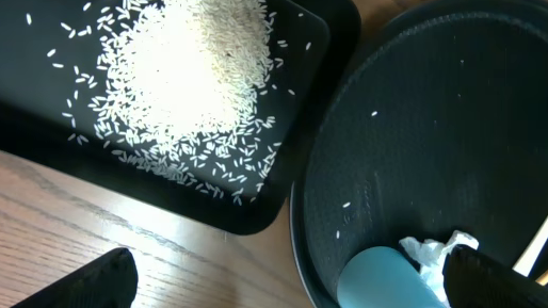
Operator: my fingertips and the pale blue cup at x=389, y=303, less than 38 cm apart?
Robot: yes
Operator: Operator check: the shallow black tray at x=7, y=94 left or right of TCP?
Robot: Left for the shallow black tray at x=7, y=94.
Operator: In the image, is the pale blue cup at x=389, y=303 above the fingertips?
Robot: No.
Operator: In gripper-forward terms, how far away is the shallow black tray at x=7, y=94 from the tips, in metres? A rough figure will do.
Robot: Looks like 0.16 m.
